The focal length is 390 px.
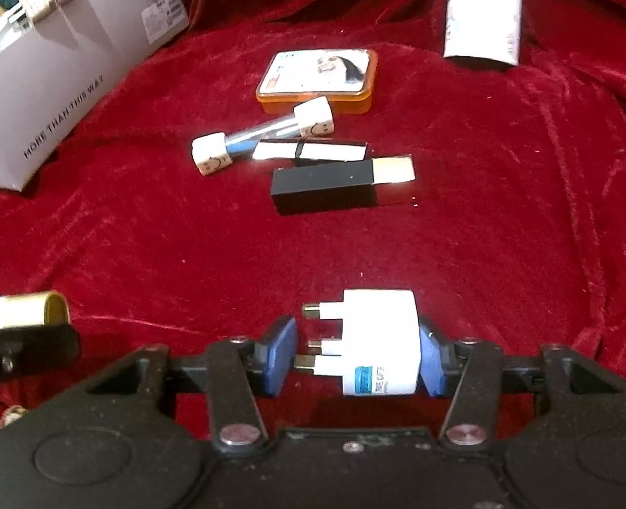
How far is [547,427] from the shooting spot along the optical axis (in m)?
0.051

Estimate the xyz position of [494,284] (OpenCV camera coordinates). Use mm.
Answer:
(87, 15, 172)

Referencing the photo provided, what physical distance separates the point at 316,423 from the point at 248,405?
0.097 m

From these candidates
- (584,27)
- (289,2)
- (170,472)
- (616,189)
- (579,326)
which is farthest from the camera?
(289,2)

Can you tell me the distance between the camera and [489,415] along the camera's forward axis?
59mm

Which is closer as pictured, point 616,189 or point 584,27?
point 616,189

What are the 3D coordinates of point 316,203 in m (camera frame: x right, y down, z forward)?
(0.002, -0.028, 0.215)

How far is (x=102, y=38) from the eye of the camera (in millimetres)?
311

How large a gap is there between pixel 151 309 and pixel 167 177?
103 mm

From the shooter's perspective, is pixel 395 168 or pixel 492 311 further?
pixel 395 168

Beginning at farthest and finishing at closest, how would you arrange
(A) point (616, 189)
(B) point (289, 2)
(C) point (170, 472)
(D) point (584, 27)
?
(B) point (289, 2)
(D) point (584, 27)
(A) point (616, 189)
(C) point (170, 472)

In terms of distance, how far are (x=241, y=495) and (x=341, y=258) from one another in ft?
0.527

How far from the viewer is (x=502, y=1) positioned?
0.232 meters

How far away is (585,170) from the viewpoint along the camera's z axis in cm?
19.0

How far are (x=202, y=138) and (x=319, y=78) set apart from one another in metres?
0.092

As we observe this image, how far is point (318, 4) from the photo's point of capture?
0.329 meters

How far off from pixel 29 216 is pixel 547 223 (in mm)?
387

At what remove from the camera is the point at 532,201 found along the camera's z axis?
191mm

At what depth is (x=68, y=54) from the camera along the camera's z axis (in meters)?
0.279

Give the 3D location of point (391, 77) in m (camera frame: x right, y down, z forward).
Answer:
(0.058, -0.134, 0.268)

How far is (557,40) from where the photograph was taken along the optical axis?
0.242 m

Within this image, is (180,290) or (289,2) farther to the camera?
(289,2)

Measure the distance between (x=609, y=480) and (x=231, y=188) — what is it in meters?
0.240
